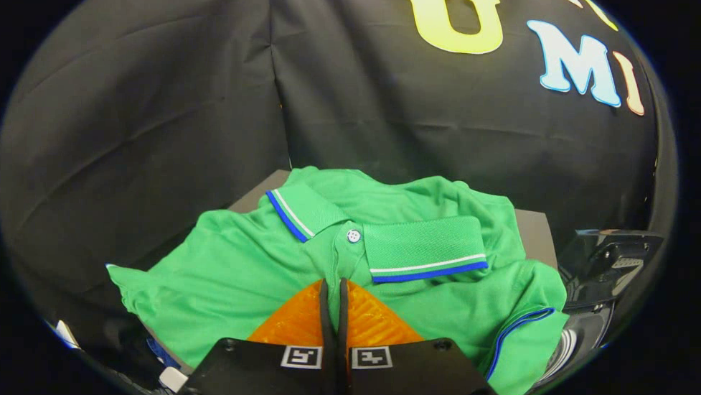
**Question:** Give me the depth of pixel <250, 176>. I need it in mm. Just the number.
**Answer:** 725

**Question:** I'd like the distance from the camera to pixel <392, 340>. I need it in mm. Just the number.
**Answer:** 79

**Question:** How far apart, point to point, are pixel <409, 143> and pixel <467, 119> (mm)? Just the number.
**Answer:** 223

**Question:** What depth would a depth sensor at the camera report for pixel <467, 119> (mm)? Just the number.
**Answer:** 641

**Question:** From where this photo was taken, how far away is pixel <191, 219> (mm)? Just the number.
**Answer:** 596

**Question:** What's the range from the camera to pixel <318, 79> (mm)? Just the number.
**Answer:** 682

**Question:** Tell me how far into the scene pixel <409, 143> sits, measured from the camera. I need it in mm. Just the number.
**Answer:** 763

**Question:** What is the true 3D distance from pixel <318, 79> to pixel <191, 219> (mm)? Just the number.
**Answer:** 654

